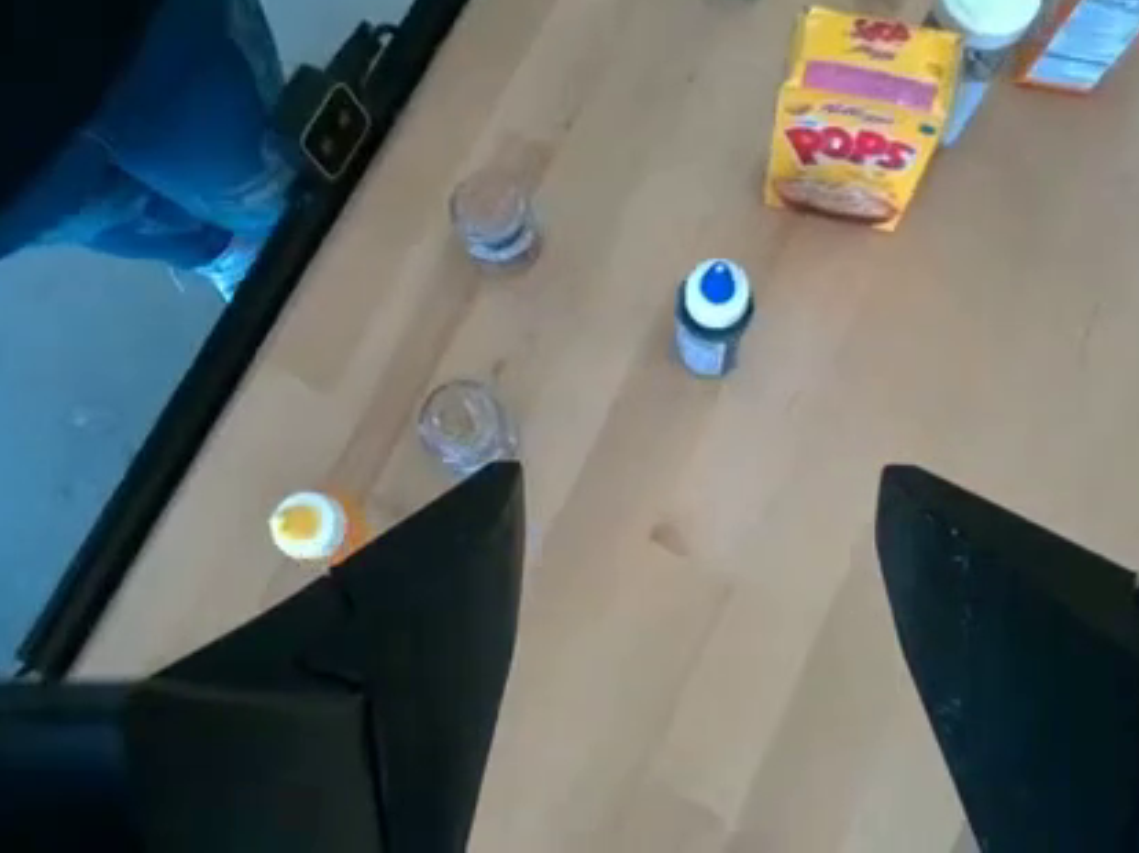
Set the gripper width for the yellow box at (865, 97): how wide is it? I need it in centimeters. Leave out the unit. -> 7.0
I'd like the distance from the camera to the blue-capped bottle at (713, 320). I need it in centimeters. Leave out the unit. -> 38.3
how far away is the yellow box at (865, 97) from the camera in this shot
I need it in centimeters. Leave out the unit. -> 37.4
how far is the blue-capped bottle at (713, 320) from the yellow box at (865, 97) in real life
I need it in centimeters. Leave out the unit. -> 11.3
